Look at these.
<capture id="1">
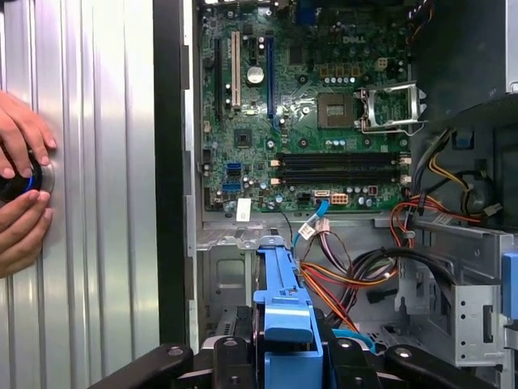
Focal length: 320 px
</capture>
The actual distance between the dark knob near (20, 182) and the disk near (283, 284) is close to 354 mm.
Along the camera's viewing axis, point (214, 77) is 374 mm out.
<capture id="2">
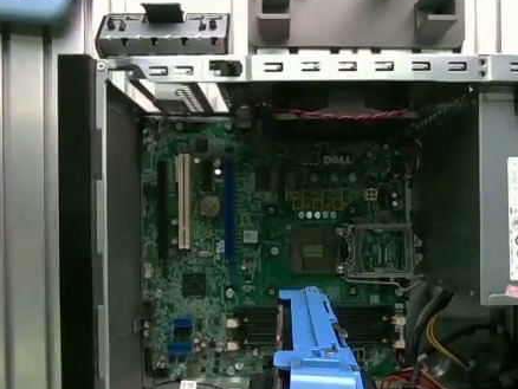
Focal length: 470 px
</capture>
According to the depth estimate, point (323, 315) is 193 mm from the camera.
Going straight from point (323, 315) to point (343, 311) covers 235 mm.
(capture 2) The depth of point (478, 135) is 291 mm.
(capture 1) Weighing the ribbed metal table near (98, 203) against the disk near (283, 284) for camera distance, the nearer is the disk.
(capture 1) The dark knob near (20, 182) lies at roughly 361 mm from the camera.
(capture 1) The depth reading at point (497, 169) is 376 mm.
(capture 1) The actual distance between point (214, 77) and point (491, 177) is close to 352 mm.
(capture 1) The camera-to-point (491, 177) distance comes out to 380 mm.
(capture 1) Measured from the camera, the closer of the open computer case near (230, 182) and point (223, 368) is point (223, 368).
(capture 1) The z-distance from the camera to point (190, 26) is 228 mm.
